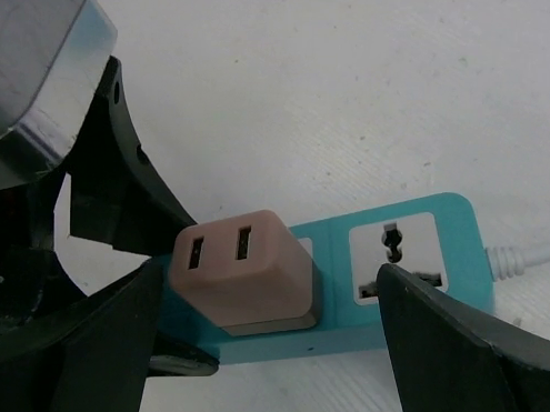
(1) The surface at (151, 309) — depth, in cm? Return JSON.
Solution: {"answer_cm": 13.5}
(2) From where this photo was taken, how far away is the surface at (177, 351), in cm? Return JSON.
Solution: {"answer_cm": 16.9}
(3) Which one is farther, camera-wise: the surface at (437, 255) or the surface at (342, 78)? Return JSON.
Solution: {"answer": "surface at (342, 78)"}
(4) Out of the surface at (35, 187) and the surface at (113, 233), which one is the farther away? Return JSON.
Solution: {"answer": "surface at (113, 233)"}
(5) What depth does the camera see the surface at (403, 2) at, in cm? Return JSON.
Solution: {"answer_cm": 29.8}
(6) how far between the surface at (437, 255) and the surface at (35, 187)
(Unit: cm) Return JSON.
Solution: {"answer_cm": 13.5}
